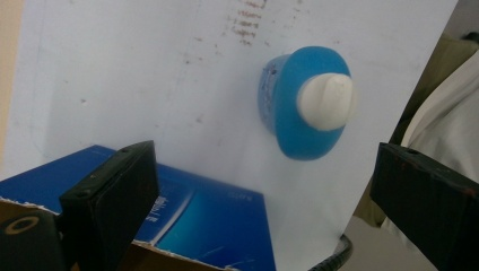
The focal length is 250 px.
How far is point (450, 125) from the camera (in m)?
0.371
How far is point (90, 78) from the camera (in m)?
0.317
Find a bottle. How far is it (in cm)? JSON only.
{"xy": [305, 104], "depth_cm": 14.0}
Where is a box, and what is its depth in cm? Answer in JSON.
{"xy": [186, 215], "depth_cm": 24.3}
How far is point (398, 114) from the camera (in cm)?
33.0
